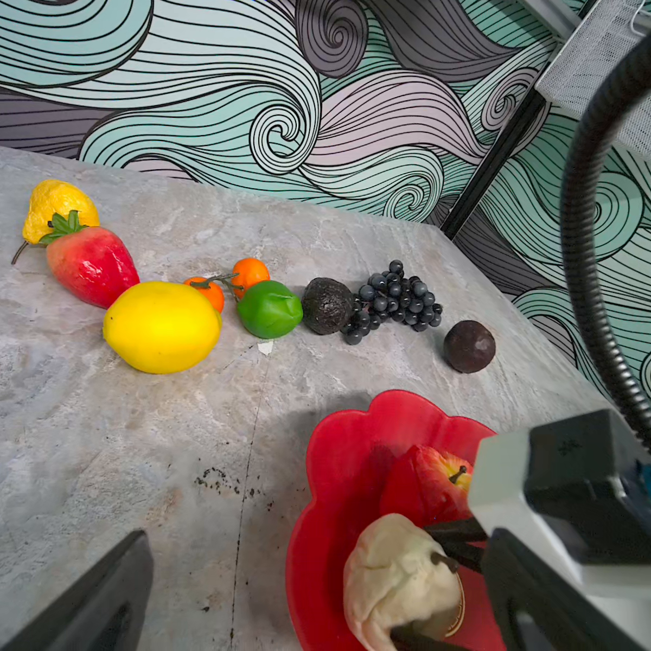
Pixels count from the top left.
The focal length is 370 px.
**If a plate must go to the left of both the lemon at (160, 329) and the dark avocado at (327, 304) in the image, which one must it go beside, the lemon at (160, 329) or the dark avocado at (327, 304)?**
the lemon

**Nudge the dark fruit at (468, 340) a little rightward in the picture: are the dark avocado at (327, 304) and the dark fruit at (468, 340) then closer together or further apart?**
further apart

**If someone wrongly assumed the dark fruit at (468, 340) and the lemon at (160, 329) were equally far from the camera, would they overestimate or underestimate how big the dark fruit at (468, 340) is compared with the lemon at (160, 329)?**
underestimate

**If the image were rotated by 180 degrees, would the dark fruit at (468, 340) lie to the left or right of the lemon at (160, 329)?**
left

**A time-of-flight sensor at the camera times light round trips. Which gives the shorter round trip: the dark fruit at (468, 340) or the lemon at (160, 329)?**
the lemon

